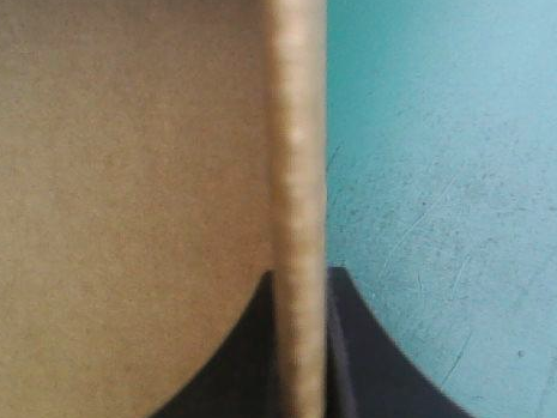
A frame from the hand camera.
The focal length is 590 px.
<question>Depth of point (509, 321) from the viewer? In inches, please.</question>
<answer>15.4 in from the camera.</answer>
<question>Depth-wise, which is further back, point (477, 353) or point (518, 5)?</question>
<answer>point (518, 5)</answer>
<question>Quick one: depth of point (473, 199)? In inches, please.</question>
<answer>Depth: 16.7 in.</answer>
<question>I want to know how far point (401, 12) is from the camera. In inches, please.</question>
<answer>Approximately 19.3 in.</answer>
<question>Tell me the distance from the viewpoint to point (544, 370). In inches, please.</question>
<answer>14.8 in from the camera.</answer>
